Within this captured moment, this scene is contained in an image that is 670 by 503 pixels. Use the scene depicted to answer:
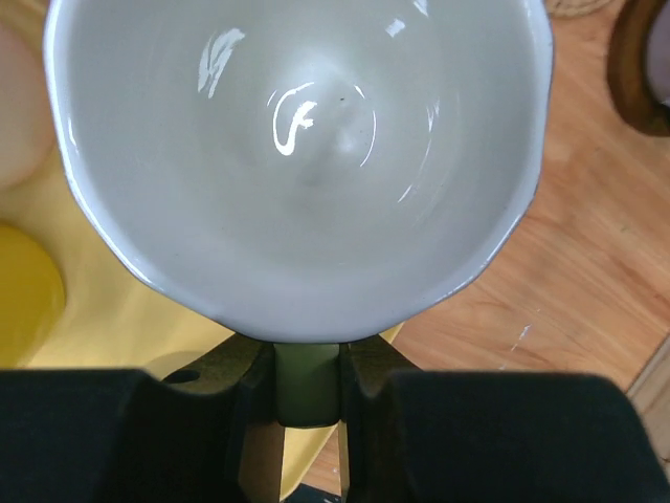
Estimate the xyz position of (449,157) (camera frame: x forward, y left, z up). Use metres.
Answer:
(0.095, -0.027, 0.021)

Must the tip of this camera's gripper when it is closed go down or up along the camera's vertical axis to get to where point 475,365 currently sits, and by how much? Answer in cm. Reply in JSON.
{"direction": "down", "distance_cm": 6.7}

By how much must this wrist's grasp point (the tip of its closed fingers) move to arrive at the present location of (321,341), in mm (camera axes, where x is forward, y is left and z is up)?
(-63, -4, 0)

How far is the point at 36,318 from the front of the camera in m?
0.196

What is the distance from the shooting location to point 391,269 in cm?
9.2

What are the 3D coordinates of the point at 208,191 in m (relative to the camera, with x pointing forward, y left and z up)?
(0.095, 0.029, 0.013)

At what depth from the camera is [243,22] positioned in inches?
3.62

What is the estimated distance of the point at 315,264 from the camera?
0.096 meters

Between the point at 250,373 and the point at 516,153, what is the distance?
69mm

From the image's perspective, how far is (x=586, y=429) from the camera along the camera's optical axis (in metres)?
0.031

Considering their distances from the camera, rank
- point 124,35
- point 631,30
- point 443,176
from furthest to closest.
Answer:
point 631,30, point 443,176, point 124,35

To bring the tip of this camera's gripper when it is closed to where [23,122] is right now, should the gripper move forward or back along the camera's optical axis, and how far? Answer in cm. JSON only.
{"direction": "forward", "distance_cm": 1.8}

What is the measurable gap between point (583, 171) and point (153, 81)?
28.6 cm

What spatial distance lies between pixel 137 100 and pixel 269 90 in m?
0.034

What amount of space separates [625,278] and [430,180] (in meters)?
0.293

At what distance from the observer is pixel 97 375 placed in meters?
0.033

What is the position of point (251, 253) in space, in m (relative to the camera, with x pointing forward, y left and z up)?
(0.094, 0.018, -0.001)

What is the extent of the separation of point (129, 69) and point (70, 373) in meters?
0.066

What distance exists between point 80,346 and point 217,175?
199 millimetres

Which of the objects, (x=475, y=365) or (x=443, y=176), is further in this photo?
(x=475, y=365)

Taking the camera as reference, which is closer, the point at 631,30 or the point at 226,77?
the point at 226,77

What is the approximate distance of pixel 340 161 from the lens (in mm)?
110

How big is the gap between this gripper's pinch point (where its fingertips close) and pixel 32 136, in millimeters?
148

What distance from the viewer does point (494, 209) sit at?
0.277 feet

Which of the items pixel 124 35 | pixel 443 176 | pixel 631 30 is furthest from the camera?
pixel 631 30

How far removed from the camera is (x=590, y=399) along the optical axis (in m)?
0.032
